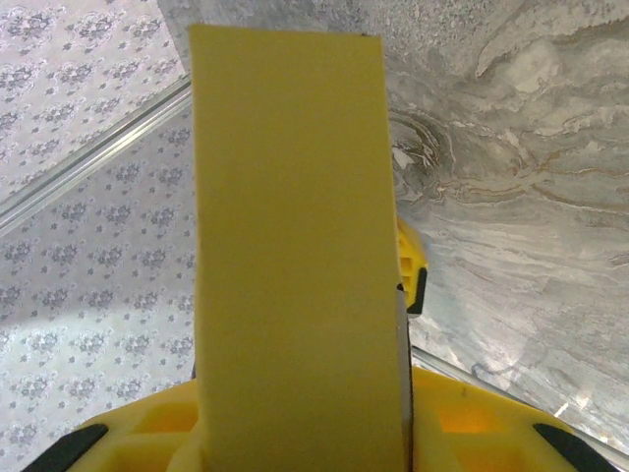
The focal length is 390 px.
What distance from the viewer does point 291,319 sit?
0.199 ft

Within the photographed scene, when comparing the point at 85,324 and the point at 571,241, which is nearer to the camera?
the point at 571,241

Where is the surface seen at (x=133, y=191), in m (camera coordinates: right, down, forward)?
(-0.377, -0.093, 0.788)

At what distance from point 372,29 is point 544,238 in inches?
5.74

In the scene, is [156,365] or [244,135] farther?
[156,365]

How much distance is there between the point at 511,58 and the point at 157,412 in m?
0.17

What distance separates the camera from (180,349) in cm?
76.9

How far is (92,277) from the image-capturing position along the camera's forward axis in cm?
76.3

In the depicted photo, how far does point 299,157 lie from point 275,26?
0.28 meters

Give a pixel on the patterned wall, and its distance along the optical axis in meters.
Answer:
[88, 295], 0.760 meters

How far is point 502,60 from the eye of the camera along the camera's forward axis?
0.15 meters

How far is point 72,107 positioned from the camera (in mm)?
638

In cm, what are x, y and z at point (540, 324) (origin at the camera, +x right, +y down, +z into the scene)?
(16.0, 6.2, 27.2)

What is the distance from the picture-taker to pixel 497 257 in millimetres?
259

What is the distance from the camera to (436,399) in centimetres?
7.1

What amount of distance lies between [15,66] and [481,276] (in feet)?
2.04

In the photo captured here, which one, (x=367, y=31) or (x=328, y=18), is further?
(x=328, y=18)

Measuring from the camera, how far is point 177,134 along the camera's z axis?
810 millimetres
